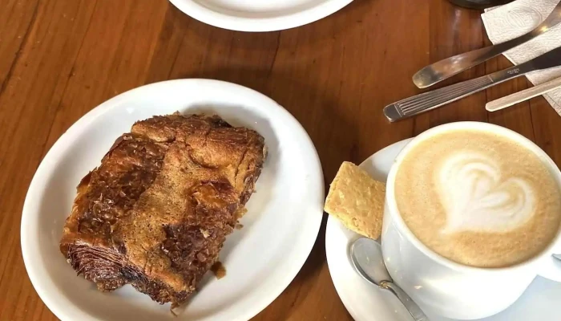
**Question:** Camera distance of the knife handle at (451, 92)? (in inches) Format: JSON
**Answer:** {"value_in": 19.7}

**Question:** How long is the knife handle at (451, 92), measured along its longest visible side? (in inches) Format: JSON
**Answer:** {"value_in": 3.7}

